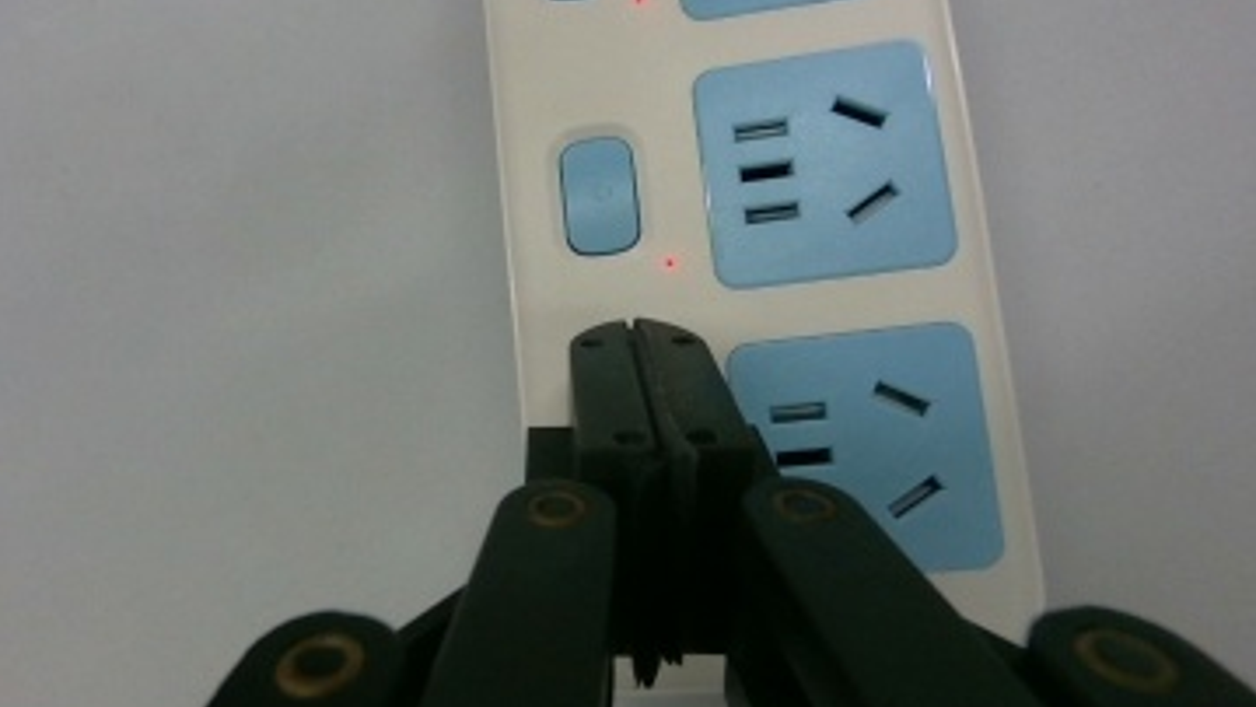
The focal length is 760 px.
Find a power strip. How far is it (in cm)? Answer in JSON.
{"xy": [743, 194], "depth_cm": 11.3}
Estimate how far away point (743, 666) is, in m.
0.076
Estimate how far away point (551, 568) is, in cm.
6.3
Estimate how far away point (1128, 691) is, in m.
0.052
